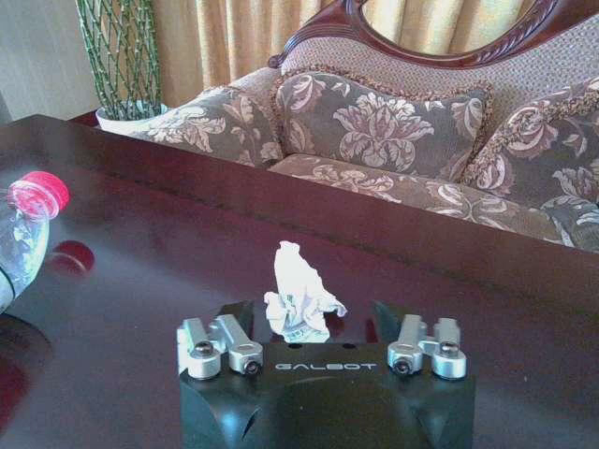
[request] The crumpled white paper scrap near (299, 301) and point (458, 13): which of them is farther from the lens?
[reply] Point (458, 13)
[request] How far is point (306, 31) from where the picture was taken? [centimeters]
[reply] 139.2 cm
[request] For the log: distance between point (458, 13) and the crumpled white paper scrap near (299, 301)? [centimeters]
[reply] 186.7 cm
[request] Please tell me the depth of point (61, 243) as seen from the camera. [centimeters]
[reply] 27.5 cm
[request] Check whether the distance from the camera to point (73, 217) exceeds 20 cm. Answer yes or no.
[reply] Yes
